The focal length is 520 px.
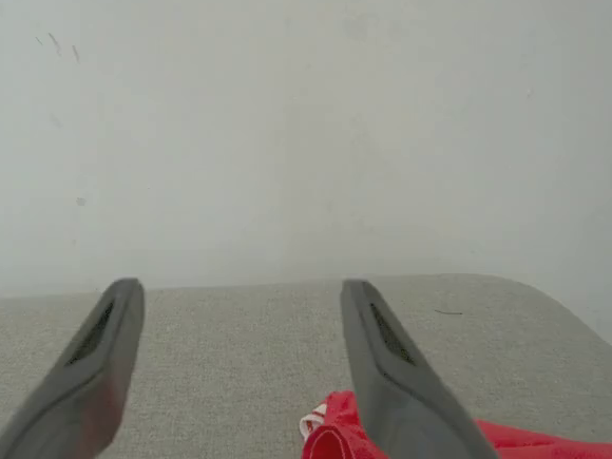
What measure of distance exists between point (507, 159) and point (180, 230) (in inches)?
14.13

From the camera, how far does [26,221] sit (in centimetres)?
54.1

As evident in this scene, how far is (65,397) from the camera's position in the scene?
0.245ft

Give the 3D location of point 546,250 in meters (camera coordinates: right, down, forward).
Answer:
(0.274, 0.025, 0.633)

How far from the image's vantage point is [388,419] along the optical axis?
0.083 m

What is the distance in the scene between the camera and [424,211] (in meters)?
0.593

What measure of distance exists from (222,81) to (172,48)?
57mm

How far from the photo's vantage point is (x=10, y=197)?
527 mm

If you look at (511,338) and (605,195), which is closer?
(511,338)

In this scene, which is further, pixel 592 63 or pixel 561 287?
pixel 561 287

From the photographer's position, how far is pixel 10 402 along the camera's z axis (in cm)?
30.6

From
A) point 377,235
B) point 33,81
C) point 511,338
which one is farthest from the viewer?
point 377,235

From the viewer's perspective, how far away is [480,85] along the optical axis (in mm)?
539

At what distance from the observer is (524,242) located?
2.050 ft

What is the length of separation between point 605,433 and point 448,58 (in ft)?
1.153

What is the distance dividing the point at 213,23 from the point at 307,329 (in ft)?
0.967

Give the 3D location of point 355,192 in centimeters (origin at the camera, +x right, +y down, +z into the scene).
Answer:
(5.1, -4.0, 57.4)

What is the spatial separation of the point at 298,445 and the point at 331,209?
327 millimetres

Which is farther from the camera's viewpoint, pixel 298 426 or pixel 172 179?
pixel 172 179

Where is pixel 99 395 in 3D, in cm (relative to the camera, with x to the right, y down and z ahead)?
(-3.3, 2.6, 7.9)

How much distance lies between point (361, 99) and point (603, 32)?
0.238m

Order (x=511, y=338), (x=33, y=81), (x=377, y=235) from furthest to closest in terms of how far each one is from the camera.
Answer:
(x=377, y=235) → (x=33, y=81) → (x=511, y=338)

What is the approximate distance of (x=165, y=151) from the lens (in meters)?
0.527
